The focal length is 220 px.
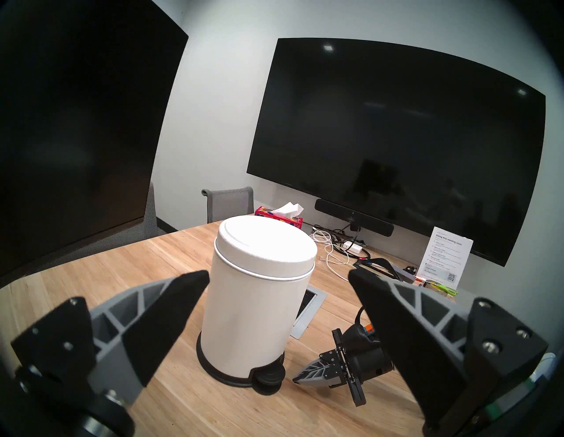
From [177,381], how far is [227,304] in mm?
185

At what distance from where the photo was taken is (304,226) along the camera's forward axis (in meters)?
1.35

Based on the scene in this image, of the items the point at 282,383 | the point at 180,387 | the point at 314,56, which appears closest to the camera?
the point at 180,387

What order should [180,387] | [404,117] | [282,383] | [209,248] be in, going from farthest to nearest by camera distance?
[404,117]
[209,248]
[282,383]
[180,387]

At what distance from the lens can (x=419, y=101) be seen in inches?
38.62

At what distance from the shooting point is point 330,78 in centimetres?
117.8

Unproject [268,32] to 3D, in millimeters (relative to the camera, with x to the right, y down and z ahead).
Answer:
(-90, -1397, 1441)

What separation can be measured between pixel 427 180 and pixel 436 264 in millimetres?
424

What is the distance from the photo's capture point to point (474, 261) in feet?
3.38

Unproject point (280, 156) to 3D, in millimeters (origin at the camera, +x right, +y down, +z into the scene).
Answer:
(-1, -397, 1399)

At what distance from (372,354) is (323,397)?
0.468 feet

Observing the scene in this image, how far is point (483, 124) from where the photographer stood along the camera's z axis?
0.84 meters

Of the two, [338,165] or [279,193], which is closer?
[338,165]

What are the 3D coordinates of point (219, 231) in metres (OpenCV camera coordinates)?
(-0.091, 0.022, 0.319)

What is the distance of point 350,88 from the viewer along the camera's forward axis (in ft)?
3.72

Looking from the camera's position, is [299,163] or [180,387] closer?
[180,387]

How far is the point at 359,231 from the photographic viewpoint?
4.183 ft

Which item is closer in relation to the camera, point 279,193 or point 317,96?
point 317,96

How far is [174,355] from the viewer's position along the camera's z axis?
36.7 cm

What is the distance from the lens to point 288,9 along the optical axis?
133.9 centimetres

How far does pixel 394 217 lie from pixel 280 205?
76.9 centimetres

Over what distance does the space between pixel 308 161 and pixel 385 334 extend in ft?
4.27

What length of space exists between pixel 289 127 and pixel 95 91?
4.088 ft
